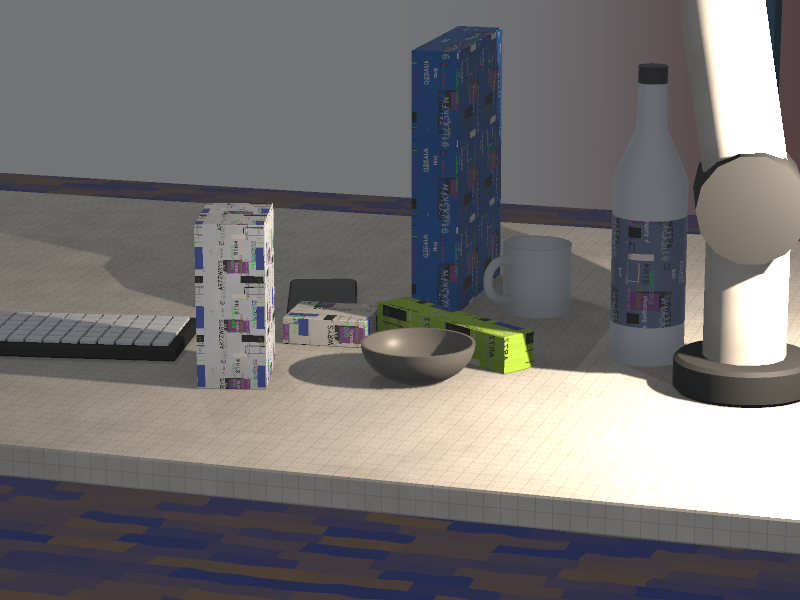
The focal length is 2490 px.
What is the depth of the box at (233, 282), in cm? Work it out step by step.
Actual size ≈ 18.6 cm
Endpoints: (233, 203), (235, 388)
Size in pixels = √((235 - 233)² + (388 - 203)²) = 185 px
Distance from the camera = focal length × actual size / size in pixels = 2490 × 18.6 / 185 = 250.3 cm
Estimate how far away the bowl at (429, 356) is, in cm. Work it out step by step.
Actual size ≈ 10.5 cm
Endpoints: (364, 356), (471, 356)
Size in pixels = 471 - 364 = 107 px
Distance from the camera = focal length × actual size / size in pixels = 2490 × 10.5 / 107 = 244.3 cm
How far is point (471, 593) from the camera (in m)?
4.167
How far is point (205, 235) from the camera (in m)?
2.402
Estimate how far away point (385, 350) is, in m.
2.506
